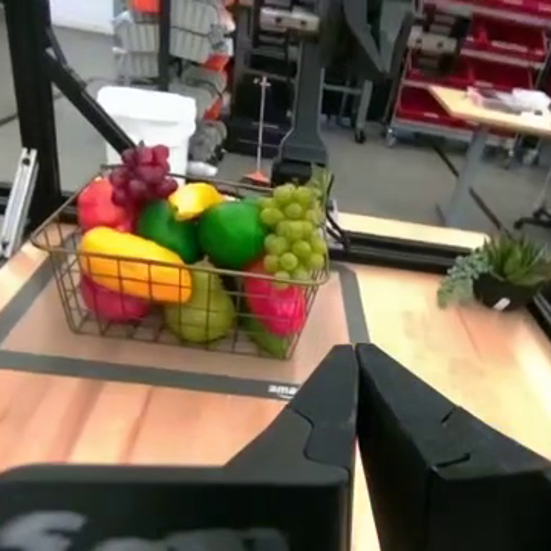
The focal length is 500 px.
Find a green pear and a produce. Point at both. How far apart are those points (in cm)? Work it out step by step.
Green pear: pixel (201, 319), depth: about 51.4 cm
Produce: pixel (126, 274), depth: about 47.0 cm
Offset across the image: about 7.7 cm
Depth offset = 51.4 - 47.0 = 4.4 cm
Distance = sqrt(offset across the image^2 + depth offset^2) = sqrt(7.7^2 + 4.4^2) = 8.9 cm
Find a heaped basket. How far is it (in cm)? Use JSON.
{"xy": [95, 291], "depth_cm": 50.3}
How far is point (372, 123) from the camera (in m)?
4.392
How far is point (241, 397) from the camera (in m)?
0.491
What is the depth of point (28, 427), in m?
0.421
